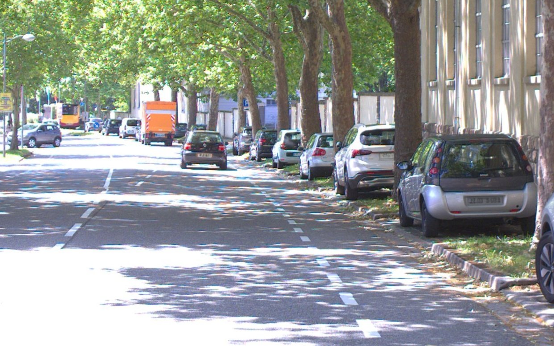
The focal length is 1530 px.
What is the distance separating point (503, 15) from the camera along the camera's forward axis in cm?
3635

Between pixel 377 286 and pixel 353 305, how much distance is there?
5.50ft

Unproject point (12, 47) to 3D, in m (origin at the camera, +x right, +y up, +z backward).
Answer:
(-13.36, 6.30, -76.90)

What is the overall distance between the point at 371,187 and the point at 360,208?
11.6ft

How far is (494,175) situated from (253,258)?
4.60 metres

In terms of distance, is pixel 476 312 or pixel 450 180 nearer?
pixel 476 312

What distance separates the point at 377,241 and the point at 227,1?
140ft

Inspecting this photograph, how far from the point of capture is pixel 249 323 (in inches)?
489

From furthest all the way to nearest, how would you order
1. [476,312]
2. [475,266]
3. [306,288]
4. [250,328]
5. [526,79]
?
[526,79] → [475,266] → [306,288] → [476,312] → [250,328]

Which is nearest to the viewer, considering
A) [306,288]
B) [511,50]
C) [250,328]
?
[250,328]

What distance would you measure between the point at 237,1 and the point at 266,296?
48.4m

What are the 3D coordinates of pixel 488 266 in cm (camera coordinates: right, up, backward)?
(226, -99, -1641)

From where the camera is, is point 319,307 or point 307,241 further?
point 307,241

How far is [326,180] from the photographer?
42595 mm

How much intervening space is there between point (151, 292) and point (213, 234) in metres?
8.18

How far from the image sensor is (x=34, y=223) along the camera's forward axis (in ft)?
79.9

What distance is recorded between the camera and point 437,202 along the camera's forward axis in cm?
2215

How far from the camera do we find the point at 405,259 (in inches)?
729

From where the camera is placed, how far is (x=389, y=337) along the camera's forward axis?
1160 cm

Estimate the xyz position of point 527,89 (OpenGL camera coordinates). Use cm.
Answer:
(550, 182, -3365)

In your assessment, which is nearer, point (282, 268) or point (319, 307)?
point (319, 307)

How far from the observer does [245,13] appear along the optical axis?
63.5m

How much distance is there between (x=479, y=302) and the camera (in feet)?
45.9
